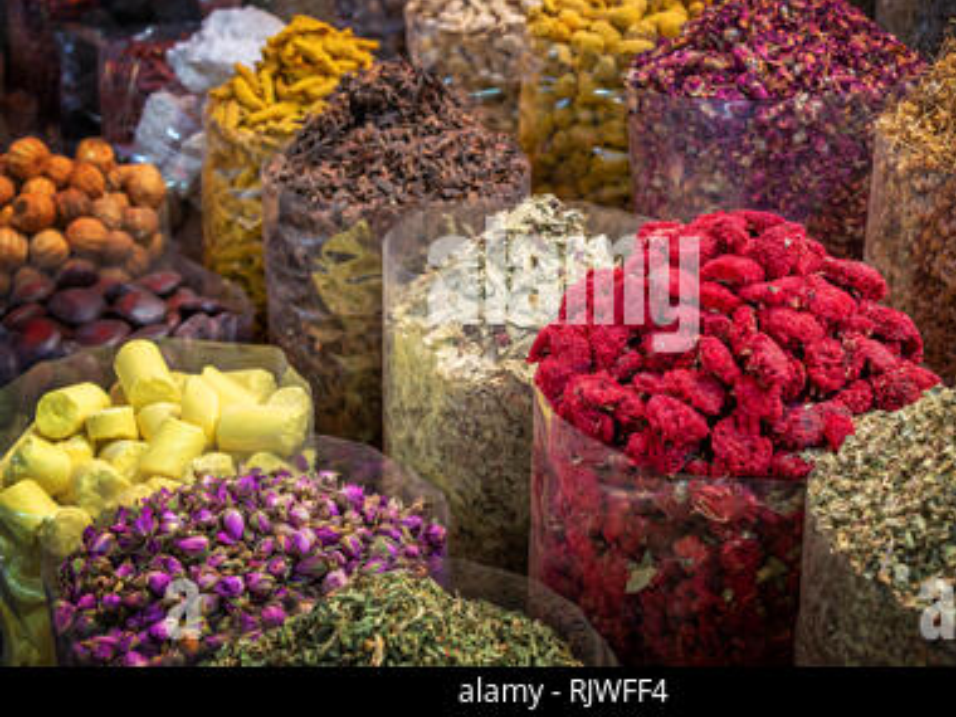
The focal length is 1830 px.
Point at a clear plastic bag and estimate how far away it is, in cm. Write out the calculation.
Pixel: (350, 471)
Edges: (49, 597), (431, 486)
Span in the image = √((431 − 49)² + (597 − 486)²) = 398 px
Physical span ≈ 36.5 cm
Distance from the camera = focal length × physical span ÷ span in the image = 1830 × 36.5 ÷ 398 = 167.8 cm
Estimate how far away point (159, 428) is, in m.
1.721
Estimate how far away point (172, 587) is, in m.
1.456
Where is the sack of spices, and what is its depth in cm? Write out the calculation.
Pixel: (703, 428)
Edges: (617, 655), (788, 222)
Span in the image = √((788 − 617)² + (655 − 222)²) = 466 px
Physical span ≈ 36.9 cm
Distance from the camera = focal length × physical span ÷ span in the image = 1830 × 36.9 ÷ 466 = 144.9 cm
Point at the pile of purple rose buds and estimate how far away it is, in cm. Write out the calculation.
Pixel: (225, 562)
Edges: (54, 612), (416, 511)
Span in the image = √((416 − 54)² + (612 − 511)²) = 376 px
Physical span ≈ 30.7 cm
Distance from the camera = focal length × physical span ÷ span in the image = 1830 × 30.7 ÷ 376 = 149.4 cm
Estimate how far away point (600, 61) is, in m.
2.184
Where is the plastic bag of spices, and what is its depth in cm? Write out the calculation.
Pixel: (481, 353)
Edges: (451, 544), (501, 207)
Span in the image = √((501 − 451)² + (544 − 207)²) = 341 px
Physical span ≈ 32.6 cm
Distance from the camera = focal length × physical span ÷ span in the image = 1830 × 32.6 ÷ 341 = 175.0 cm
